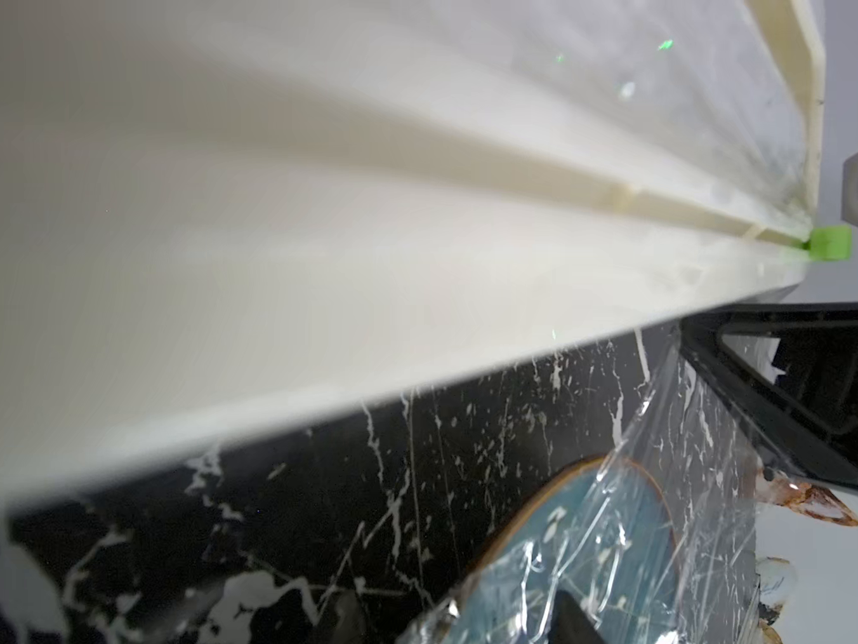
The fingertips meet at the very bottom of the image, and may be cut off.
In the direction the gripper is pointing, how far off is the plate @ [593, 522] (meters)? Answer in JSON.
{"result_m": 0.093}
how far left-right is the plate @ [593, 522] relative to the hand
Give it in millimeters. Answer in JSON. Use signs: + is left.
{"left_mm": -66}
